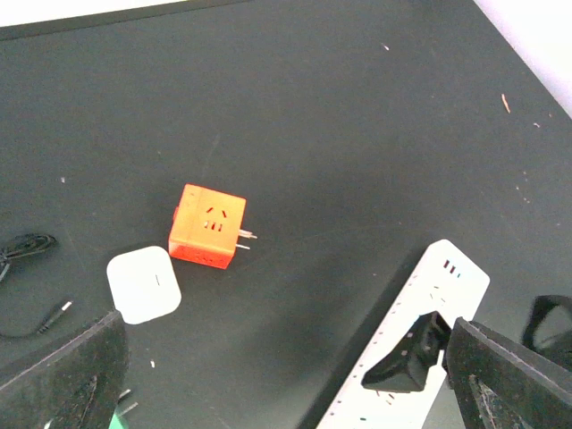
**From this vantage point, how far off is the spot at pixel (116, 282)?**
13 in

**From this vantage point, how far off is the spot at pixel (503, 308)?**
18 in

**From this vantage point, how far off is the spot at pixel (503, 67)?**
26 in

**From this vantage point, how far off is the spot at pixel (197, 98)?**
17 in

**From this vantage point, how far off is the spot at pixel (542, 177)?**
23 in

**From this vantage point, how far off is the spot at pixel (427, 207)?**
19 in

